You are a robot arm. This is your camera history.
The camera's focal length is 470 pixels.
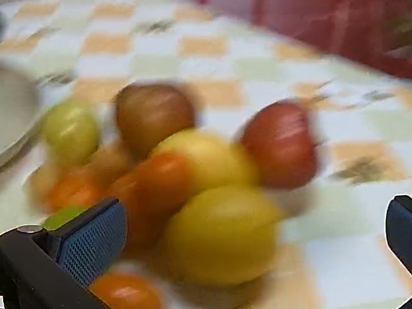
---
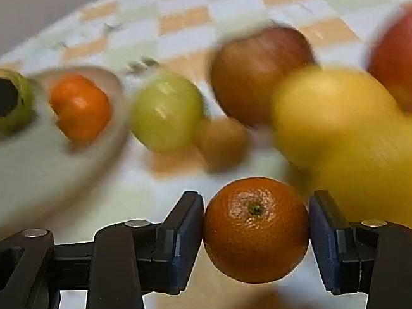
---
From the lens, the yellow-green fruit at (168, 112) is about 10.6 inches away.
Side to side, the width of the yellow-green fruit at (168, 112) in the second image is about 1.7 inches.
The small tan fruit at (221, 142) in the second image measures 1.2 inches across.
